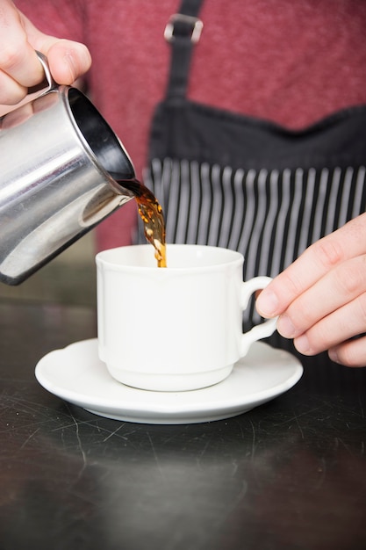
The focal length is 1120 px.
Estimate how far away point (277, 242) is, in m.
0.862
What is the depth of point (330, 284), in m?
0.637
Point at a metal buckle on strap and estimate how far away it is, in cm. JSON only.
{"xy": [183, 27], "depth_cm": 86.3}
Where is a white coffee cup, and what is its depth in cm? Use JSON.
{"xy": [173, 316], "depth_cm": 61.3}
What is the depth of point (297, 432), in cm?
59.8
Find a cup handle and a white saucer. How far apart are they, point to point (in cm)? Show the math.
Cup handle: pixel (259, 328), depth ≈ 65.4 cm
White saucer: pixel (167, 408), depth ≈ 58.2 cm
Offset across the image ≈ 6.5 cm
Depth offset = 65.4 - 58.2 = 7.2 cm
Straight-line distance = √(offset across the image² + depth offset²) = √(6.5² + 7.2²) = 9.7 cm
